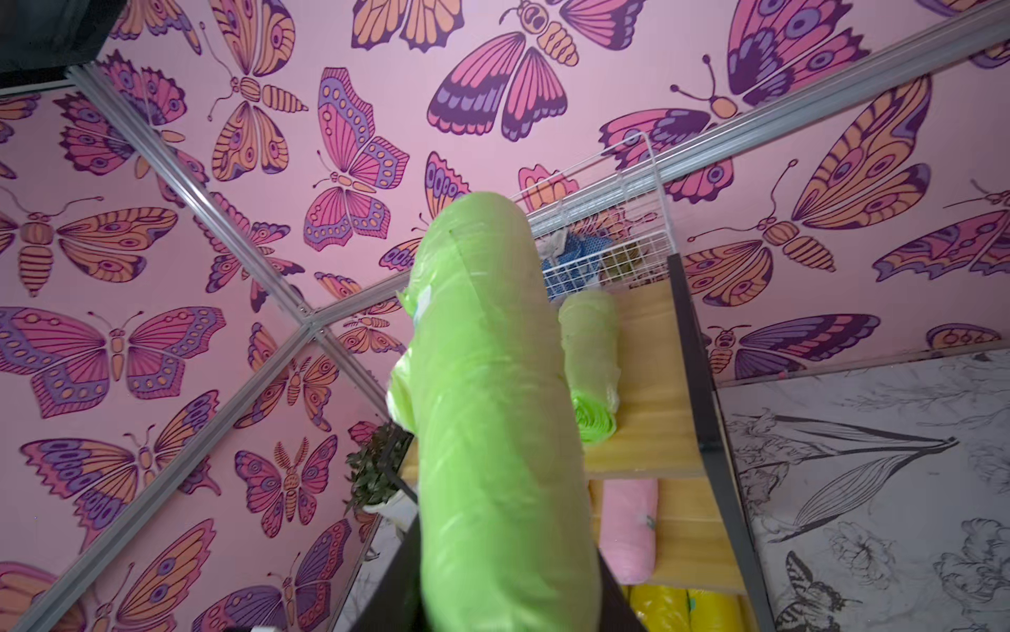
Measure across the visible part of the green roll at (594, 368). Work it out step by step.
True span: about 13.3 cm
Endpoints: (585, 290), (603, 439)
Apparent span = sqrt((603 - 585)^2 + (439 - 290)^2) = 150 px
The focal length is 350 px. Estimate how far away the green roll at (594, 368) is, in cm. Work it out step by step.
Distance from the camera = focal length * true span / apparent span = 350 * 13.3 / 150 = 31.0 cm
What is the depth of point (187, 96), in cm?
60.5
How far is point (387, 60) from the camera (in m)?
0.499
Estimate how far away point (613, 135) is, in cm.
48.1
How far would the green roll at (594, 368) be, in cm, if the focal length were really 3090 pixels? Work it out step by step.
Distance from the camera = focal length * true span / apparent span = 3090 * 13.3 / 150 = 274.0 cm
